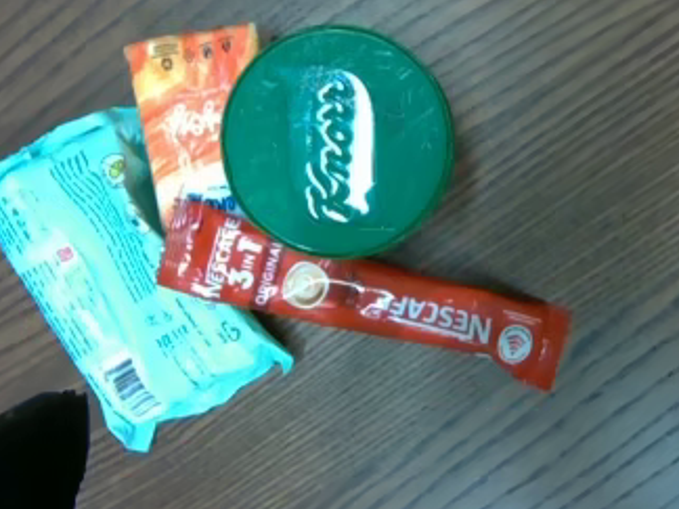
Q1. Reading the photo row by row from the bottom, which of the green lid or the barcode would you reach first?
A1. The barcode.

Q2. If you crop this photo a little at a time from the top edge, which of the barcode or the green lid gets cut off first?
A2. The green lid.

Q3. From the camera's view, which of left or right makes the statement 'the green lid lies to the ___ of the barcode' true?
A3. Right.

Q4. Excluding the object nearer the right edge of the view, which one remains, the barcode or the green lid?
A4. The barcode.

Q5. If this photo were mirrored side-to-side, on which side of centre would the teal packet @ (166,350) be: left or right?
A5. Right.

